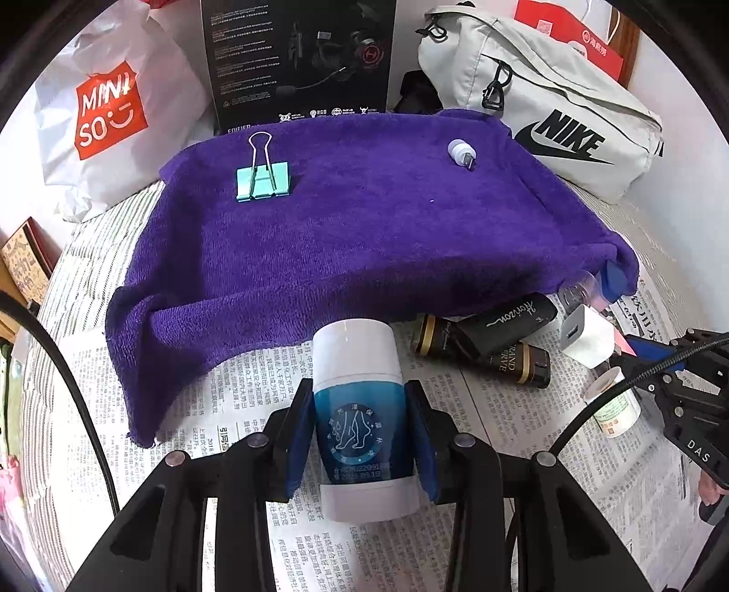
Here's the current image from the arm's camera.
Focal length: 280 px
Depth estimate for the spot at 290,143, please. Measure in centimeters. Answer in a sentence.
In this image, the depth of the spot at 290,143 is roughly 21.9 cm.

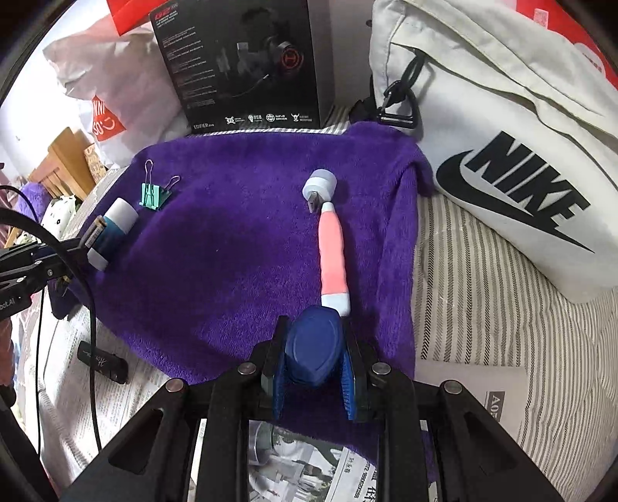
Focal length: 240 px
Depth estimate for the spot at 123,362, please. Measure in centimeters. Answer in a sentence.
In this image, the depth of the spot at 123,362 is roughly 13.1 cm.

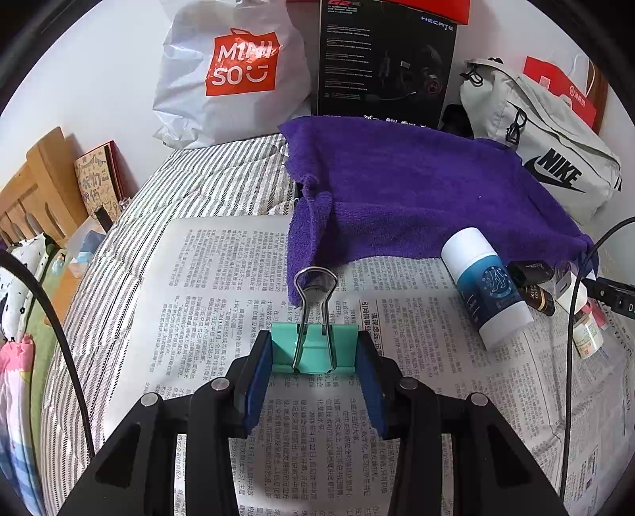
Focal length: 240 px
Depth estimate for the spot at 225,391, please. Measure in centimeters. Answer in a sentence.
In this image, the depth of the spot at 225,391 is roughly 6.9 cm.

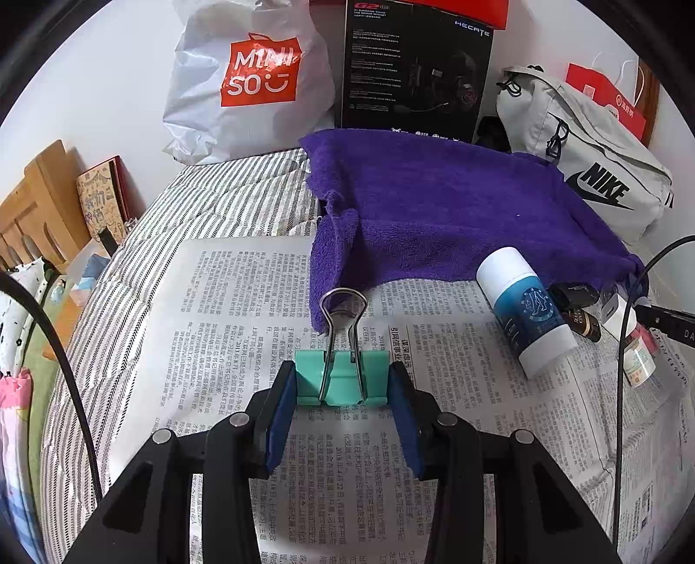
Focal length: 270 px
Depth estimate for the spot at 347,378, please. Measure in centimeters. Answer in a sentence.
In this image, the depth of the spot at 347,378 is roughly 10.9 cm.

